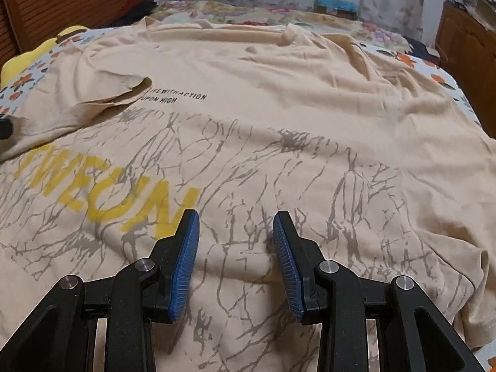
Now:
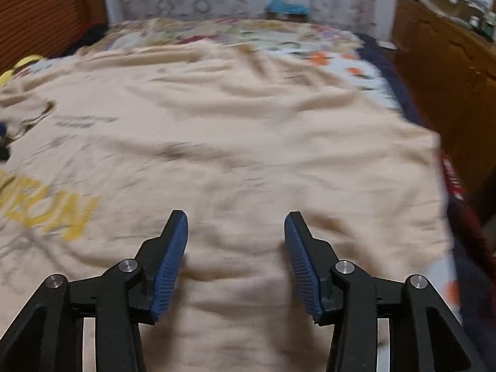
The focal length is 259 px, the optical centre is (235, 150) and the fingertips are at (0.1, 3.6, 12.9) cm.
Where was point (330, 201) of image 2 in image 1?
[447, 210]
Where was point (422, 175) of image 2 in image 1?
out of view
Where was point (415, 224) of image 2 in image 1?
out of view
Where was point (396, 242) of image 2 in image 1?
out of view
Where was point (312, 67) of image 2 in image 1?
[408, 69]
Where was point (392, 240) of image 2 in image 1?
out of view
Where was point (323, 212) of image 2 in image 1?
[442, 219]
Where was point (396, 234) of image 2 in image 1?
out of view
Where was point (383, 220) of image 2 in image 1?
[490, 232]
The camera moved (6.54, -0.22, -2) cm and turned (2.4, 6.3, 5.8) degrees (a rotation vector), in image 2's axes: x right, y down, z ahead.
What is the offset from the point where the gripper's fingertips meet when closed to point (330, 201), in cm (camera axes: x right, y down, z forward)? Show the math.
Match in image 1: (447, 210)
Lens distortion: too large to triangulate
Estimated depth ~ 15.0 cm
Right of the camera ~ 5.8 cm
Down from the camera ~ 3.2 cm
Offset = (right, down, depth) - fingertips = (5.8, 3.2, 15.0) - (0.1, 3.6, 12.9) = (5.7, -0.4, 2.1) cm
Between the fingers? no
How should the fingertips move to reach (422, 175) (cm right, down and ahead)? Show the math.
Match in image 1: out of view, so can't triangulate
Estimated depth ~ 15.5 cm
Right of the camera ~ 13.9 cm
Down from the camera ~ 1.9 cm
Offset = (right, down, depth) - fingertips = (13.9, 1.9, 15.5) - (0.1, 3.6, 12.9) = (13.8, -1.7, 2.6) cm
Between the fingers? no
